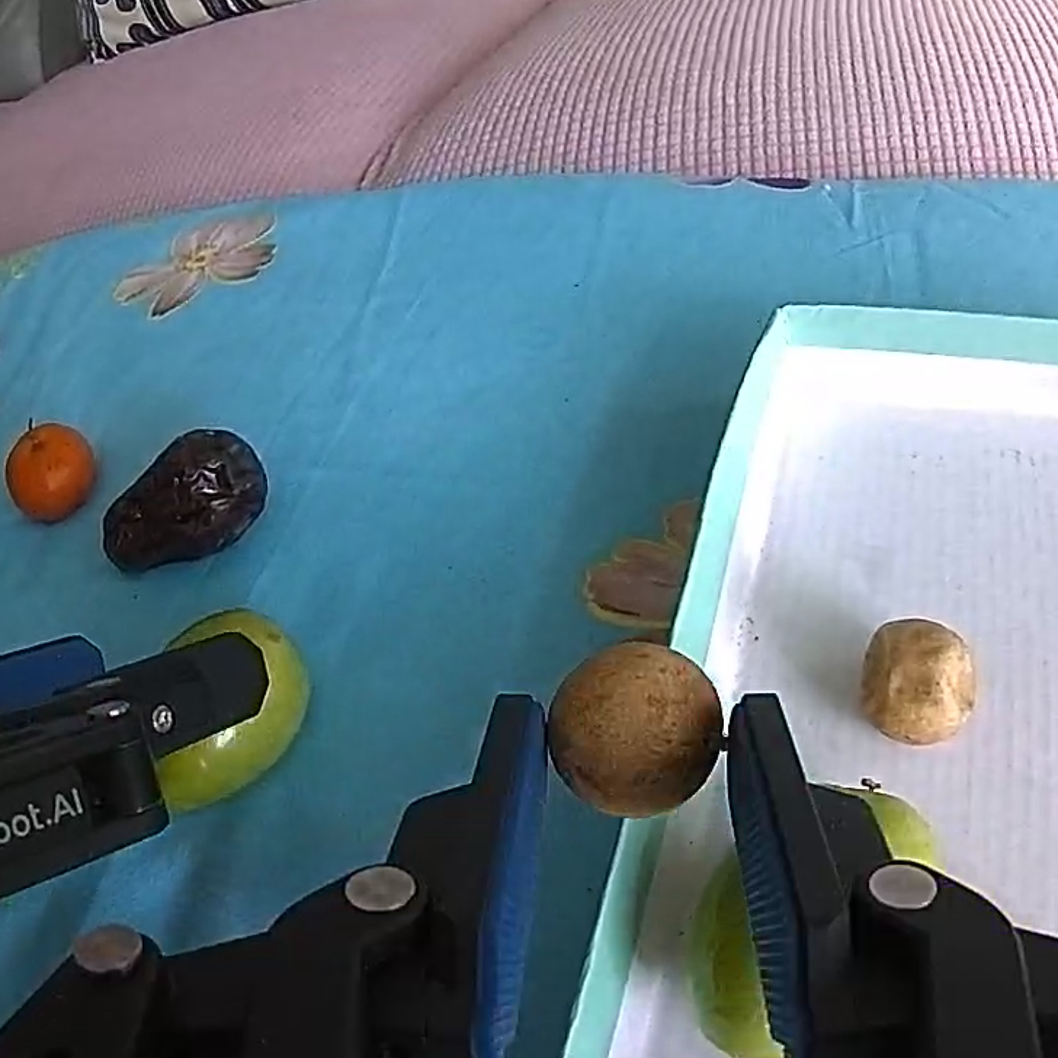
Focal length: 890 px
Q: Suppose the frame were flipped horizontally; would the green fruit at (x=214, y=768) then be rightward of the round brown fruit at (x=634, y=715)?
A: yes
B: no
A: A
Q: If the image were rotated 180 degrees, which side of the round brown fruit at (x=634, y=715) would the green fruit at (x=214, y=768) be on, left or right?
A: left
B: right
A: B
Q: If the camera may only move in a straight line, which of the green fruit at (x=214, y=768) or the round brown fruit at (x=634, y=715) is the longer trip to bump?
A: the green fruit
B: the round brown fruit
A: A
